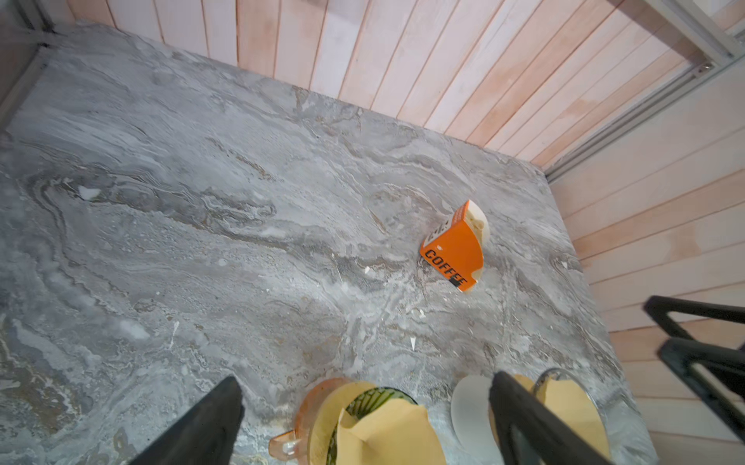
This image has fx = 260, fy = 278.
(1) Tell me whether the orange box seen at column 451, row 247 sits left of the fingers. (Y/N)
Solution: N.
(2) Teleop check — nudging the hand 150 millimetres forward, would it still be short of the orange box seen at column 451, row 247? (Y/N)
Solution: Y.
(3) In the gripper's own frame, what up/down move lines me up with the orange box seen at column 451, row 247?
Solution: 126 millimetres down.
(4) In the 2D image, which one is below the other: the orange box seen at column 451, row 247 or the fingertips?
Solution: The fingertips.
